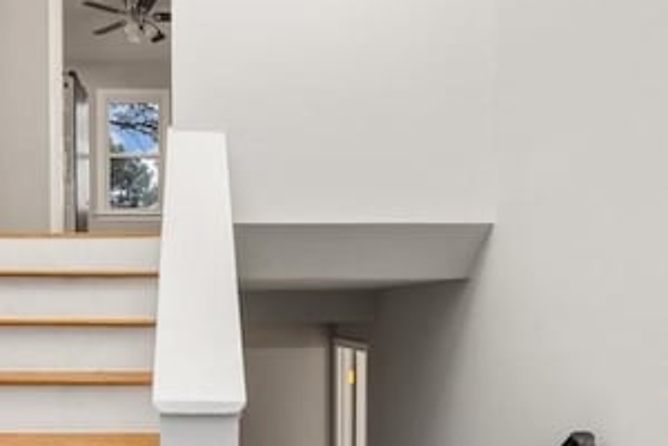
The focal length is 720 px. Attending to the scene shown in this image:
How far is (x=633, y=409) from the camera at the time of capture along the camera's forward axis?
1.72 m

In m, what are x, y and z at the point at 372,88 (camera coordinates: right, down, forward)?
(0.12, -0.47, 2.75)

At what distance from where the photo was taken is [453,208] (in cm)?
269

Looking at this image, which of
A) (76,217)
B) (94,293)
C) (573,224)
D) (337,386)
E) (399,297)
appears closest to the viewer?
(573,224)

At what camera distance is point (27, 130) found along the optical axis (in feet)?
13.7

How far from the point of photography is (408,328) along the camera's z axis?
11.6ft

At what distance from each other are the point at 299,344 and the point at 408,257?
2974 mm

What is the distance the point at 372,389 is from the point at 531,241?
214cm

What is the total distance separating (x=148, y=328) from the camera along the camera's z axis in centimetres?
242

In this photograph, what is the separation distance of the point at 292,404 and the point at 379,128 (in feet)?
11.0

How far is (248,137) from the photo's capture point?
2663 mm

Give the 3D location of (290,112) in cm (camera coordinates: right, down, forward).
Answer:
(-17, -39, 270)

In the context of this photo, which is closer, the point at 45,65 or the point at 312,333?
the point at 45,65

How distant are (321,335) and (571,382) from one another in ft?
12.3

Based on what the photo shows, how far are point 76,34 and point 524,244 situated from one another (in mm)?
5341

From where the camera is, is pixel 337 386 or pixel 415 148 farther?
pixel 337 386

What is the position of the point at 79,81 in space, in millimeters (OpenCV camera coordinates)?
(-2448, -1363, 6866)

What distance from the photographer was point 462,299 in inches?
113

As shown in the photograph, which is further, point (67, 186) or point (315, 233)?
point (67, 186)

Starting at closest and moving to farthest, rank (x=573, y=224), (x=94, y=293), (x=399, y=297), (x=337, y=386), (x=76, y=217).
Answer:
(x=573, y=224)
(x=94, y=293)
(x=399, y=297)
(x=337, y=386)
(x=76, y=217)

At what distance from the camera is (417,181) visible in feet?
8.90

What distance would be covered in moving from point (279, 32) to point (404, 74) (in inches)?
18.5

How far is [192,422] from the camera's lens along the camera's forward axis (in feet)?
4.28
